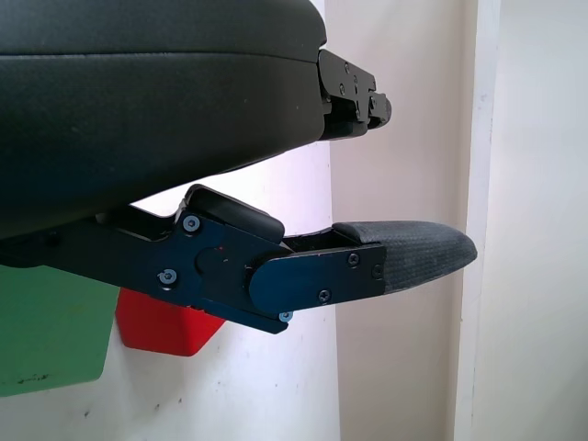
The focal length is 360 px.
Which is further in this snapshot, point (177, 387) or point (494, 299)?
point (494, 299)

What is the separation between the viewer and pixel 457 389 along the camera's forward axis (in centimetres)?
51.2

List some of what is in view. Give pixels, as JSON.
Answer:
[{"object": "red block", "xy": [161, 322]}]

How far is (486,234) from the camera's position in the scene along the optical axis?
1.597 ft

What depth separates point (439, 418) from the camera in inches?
21.86

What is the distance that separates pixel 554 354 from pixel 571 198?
215 millimetres

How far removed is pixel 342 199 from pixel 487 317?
10.42 inches

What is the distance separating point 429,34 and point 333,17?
0.131 m

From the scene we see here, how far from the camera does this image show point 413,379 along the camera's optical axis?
0.556 metres

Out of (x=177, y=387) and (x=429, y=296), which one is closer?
(x=177, y=387)

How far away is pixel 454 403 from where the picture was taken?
521 mm

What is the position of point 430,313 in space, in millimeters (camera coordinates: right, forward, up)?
(202, 529, -142)

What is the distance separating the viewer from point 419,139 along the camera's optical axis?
0.491 meters

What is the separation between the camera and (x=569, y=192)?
17.70 inches

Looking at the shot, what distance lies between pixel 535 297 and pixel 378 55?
1.284ft

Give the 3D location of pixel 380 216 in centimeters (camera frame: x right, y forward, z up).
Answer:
(12.7, 52.4, 0.1)

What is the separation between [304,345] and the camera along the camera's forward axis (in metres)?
0.445
